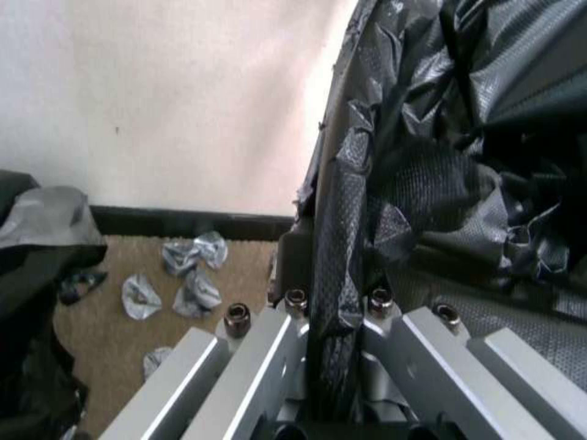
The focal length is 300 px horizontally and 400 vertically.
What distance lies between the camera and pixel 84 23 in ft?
0.957

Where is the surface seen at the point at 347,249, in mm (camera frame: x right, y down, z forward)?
(18, 7, 104)

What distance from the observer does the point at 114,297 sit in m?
0.439

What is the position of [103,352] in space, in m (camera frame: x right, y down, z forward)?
(-0.259, 0.131, 0.403)

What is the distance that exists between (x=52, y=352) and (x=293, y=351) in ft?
1.213

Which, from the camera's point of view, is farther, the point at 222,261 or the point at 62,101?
the point at 222,261

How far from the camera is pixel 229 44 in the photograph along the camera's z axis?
0.336 metres

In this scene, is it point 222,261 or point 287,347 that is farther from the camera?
point 222,261

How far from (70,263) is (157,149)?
0.146m

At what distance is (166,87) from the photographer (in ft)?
1.158

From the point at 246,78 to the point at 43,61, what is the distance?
21.0 centimetres

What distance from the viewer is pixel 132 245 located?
484mm

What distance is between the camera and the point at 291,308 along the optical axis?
10.3 centimetres

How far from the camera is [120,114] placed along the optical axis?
361mm

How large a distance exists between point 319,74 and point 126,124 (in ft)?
0.808

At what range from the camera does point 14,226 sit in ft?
0.998

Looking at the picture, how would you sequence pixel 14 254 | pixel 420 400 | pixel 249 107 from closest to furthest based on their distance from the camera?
pixel 420 400
pixel 14 254
pixel 249 107

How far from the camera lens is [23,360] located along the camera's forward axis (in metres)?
0.293

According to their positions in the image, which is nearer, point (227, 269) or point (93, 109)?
point (93, 109)

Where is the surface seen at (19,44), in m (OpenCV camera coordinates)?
(-0.270, -0.133, 0.292)

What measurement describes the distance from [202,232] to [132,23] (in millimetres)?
281

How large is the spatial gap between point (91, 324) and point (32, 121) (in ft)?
0.682

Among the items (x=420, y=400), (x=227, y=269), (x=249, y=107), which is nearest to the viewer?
(x=420, y=400)
